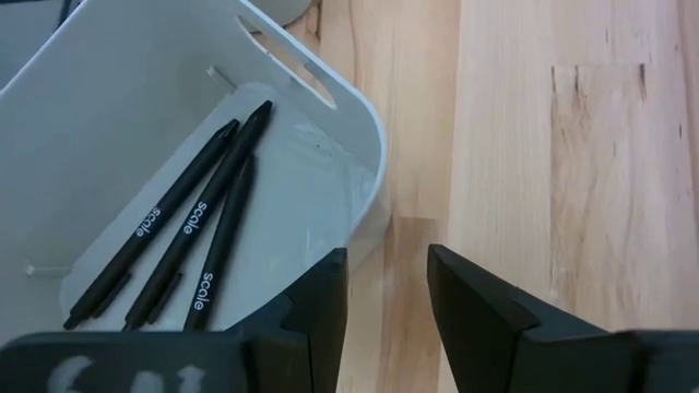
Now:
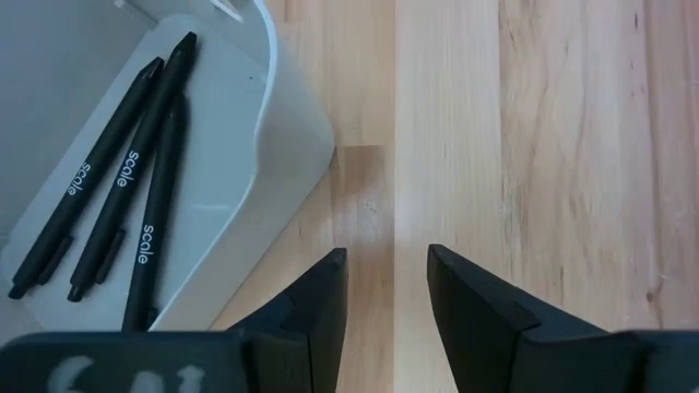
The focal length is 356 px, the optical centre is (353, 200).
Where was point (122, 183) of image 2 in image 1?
[188, 231]
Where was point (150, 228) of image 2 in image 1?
[209, 276]
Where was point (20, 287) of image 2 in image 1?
[75, 319]
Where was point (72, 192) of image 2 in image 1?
[140, 234]
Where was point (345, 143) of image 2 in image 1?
[401, 214]
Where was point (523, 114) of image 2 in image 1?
[572, 204]
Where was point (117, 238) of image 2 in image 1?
[173, 281]
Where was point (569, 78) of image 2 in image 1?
[617, 175]
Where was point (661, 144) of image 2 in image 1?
out of view
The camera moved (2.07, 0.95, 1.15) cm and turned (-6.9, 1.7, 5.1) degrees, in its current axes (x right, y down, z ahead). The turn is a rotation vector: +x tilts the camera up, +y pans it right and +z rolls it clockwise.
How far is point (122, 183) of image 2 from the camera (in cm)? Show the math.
In image 1: (188, 231)
Lens distortion: small
Corrected for the turn = (188, 231) rotated by (6.9, -1.7, -5.1) degrees = (178, 203)
Parallax in x = 178 - 122 = 56 px
Pixels from centre = 178 - 353 = -175 px
Depth = (focal length * move right - pixels from centre * move ahead) / parallax = (356 * 2.07 - (-175) * 1.15) / 56 = (736.92 - (-201.25)) / 56 = 938.17 / 56 = 16.8 cm
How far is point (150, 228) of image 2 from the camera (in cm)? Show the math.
In image 1: (209, 276)
Lens distortion: small
Corrected for the turn = (209, 276) rotated by (6.9, -1.7, -5.1) degrees = (205, 246)
Parallax in x = 205 - 150 = 55 px
Pixels from centre = 205 - 353 = -148 px
Depth = (focal length * move right - pixels from centre * move ahead) / parallax = (356 * 2.07 - (-148) * 1.15) / 55 = (736.92 - (-170.2)) / 55 = 907.12 / 55 = 16.5 cm
